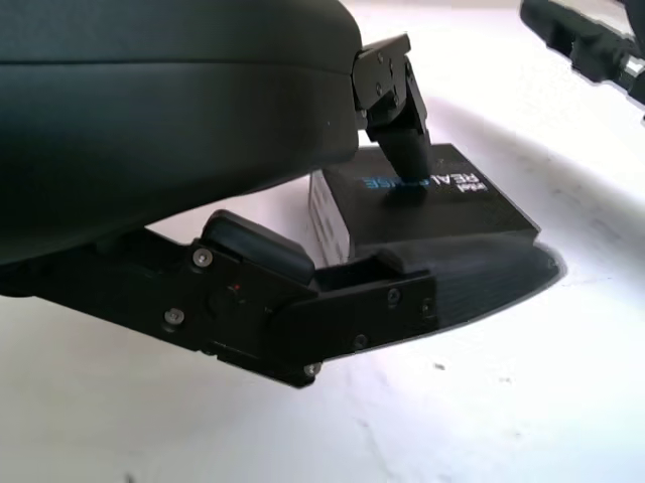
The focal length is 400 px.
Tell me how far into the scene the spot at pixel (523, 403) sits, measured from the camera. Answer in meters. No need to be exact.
0.16 m.
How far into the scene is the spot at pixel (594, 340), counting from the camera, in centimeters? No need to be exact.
19 cm.
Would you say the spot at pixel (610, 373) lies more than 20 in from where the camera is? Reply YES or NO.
NO.
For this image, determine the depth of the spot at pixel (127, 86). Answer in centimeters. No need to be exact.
5 cm.
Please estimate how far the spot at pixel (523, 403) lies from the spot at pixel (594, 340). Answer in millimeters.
57 mm.
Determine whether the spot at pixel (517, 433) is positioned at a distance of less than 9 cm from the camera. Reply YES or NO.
NO.
